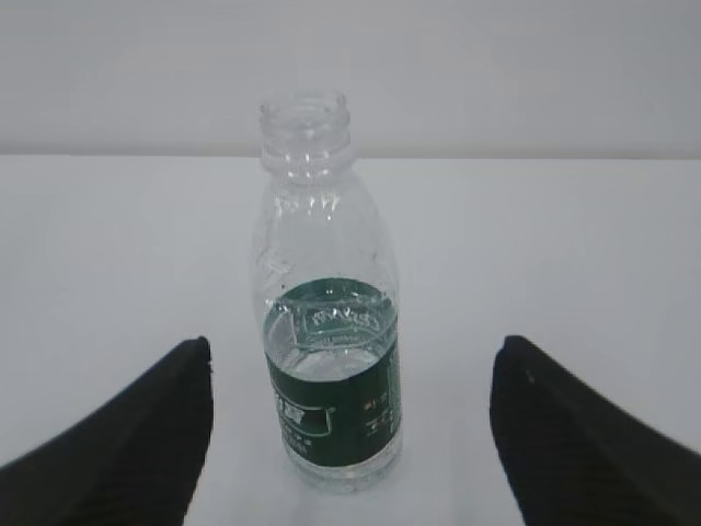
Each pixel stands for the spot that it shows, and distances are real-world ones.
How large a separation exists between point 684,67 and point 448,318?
31.3 centimetres

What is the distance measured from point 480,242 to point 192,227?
0.19 meters

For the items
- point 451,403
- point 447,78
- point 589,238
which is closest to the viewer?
point 451,403

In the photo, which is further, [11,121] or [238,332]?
[11,121]

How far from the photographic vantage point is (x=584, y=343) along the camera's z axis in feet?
0.84

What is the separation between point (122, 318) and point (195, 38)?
26.5 cm

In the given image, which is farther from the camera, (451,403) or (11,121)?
(11,121)

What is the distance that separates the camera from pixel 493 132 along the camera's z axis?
18.59 inches

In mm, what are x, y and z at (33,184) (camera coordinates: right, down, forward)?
(-256, -47, 435)

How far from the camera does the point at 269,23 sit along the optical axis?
1.439 feet

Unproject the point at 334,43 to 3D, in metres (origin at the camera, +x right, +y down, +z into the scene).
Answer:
(-0.015, -0.164, 0.443)

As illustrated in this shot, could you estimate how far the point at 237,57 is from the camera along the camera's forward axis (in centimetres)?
45.8

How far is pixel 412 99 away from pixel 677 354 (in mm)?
294

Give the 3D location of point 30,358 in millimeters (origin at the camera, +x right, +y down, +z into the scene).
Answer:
(-164, 59, 275)

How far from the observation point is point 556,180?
384 mm

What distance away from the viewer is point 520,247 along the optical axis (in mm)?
323

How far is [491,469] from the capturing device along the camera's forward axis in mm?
208

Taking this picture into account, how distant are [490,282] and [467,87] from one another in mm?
219

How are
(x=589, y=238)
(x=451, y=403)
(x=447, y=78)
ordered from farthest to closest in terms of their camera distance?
1. (x=447, y=78)
2. (x=589, y=238)
3. (x=451, y=403)

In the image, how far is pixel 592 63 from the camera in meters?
0.43

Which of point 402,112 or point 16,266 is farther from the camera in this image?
point 402,112

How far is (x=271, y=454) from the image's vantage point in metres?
0.22
